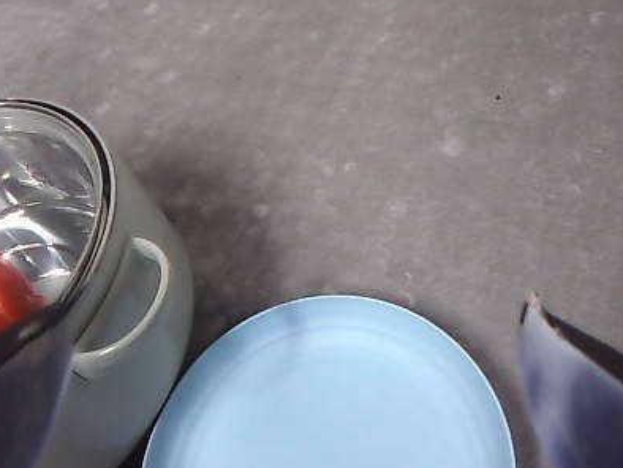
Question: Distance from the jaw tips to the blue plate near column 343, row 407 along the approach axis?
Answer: about 22.6 cm

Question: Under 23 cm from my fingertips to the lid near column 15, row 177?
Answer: no

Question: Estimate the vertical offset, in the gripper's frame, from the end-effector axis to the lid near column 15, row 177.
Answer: down: 10.0 cm

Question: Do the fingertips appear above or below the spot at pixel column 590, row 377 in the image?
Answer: above

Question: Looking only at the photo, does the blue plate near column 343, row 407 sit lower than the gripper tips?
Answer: yes

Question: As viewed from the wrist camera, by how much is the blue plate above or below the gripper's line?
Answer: down: 20.0 cm

